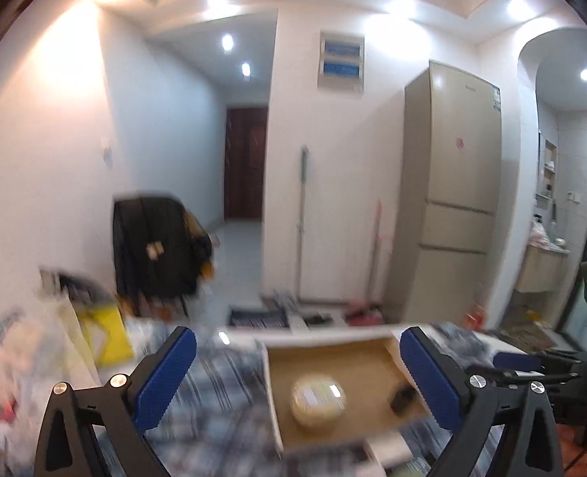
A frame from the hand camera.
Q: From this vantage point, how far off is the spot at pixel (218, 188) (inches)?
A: About 161.6 in.
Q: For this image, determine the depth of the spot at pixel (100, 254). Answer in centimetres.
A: It's roughly 146.7 cm from the lens.
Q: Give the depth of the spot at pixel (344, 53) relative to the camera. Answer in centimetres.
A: 136.0 cm.
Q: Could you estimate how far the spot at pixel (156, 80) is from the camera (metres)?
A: Maybe 1.812 m.
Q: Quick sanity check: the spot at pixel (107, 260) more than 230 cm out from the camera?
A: No.
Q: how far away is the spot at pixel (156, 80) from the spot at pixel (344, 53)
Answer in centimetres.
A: My estimate is 180.3 cm.
